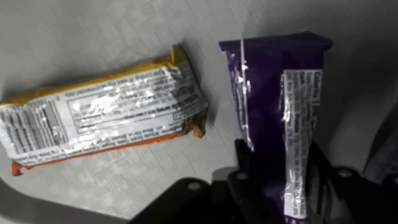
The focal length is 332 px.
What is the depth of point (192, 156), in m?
0.201
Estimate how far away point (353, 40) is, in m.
0.177
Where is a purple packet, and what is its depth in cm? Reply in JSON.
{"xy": [266, 87], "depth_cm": 14.0}
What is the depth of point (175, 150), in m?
0.200
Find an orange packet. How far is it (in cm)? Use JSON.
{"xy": [102, 112], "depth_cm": 16.8}
